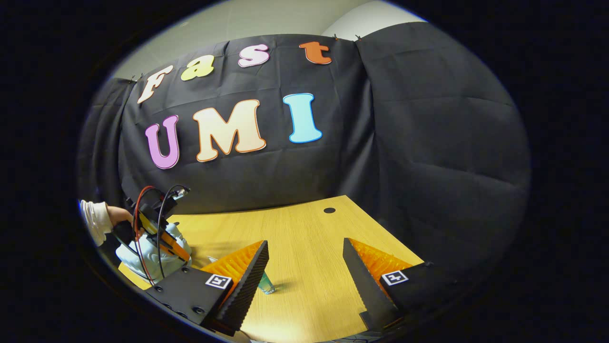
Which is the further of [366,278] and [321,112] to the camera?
[321,112]

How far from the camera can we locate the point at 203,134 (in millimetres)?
639

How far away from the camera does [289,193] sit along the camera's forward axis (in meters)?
0.79

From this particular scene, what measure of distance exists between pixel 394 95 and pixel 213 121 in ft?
3.48

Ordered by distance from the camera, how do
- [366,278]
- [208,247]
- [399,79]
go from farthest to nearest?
[399,79] → [208,247] → [366,278]

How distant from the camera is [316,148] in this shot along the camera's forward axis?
2.554 feet

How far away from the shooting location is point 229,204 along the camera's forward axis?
74.5 cm

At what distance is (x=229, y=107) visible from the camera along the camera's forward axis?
0.66 metres

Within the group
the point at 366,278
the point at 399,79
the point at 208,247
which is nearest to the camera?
the point at 366,278

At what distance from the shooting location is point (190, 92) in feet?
1.86

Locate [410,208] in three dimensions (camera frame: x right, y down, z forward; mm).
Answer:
(621, 214, 715)

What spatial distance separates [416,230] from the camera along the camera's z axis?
0.67 meters

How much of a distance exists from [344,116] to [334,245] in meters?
0.75

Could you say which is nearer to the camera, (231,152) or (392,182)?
(231,152)

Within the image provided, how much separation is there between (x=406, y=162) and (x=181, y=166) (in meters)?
1.26

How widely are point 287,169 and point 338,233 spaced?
42.8 cm

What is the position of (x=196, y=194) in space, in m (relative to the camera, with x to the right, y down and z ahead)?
(-0.604, 0.115, 0.693)

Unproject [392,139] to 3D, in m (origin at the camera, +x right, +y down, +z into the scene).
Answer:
(0.542, -0.258, 0.799)

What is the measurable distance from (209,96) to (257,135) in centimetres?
40.9

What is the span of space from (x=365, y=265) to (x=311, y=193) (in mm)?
732

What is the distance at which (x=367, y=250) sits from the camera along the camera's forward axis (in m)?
0.11

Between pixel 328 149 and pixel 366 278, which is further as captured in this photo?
pixel 328 149

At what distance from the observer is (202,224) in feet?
2.05
